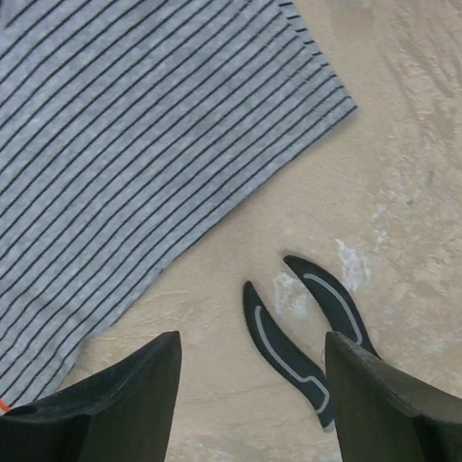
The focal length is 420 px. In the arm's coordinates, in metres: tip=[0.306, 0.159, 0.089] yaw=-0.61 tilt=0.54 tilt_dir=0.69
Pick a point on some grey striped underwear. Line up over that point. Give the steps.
Grey striped underwear: at (68, 127)
Where the gripper would land: (228, 271)
Gap right in the image ≈ -0.074 m
Gap up in the image ≈ 0.074 m
Image right, in the arm's axes = (cos(yaw), sin(yaw)) = (cos(-0.61), sin(-0.61)) = (0.820, -0.573)
Image up, in the arm's axes = (-sin(yaw), cos(yaw)) = (0.573, 0.820)
Move = gap right × image right + gap up × image up = -0.074 × (0.820, -0.573) + 0.074 × (0.573, 0.820) = (-0.018, 0.103) m
Target = tip + move = (0.306, 0.159) + (-0.018, 0.103) = (0.288, 0.262) m
Length of the move = √((-0.018)² + 0.103²) = 0.105 m
Lined up before the move (within 0.02 m)? 0.105 ≥ 0.02, so no
